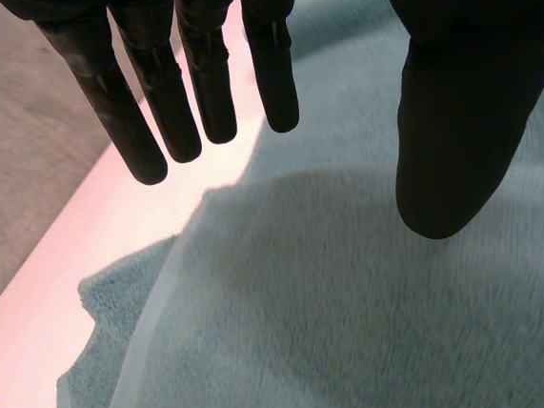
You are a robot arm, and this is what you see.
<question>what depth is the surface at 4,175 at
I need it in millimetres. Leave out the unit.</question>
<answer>517</answer>
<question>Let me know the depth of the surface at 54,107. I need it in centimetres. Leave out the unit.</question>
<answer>56.0</answer>
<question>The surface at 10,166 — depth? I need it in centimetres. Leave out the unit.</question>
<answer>52.2</answer>
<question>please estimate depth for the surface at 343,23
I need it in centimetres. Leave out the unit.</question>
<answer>29.1</answer>
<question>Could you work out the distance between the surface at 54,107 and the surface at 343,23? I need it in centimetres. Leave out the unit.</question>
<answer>46.9</answer>
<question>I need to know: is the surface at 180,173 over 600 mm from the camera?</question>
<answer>No</answer>
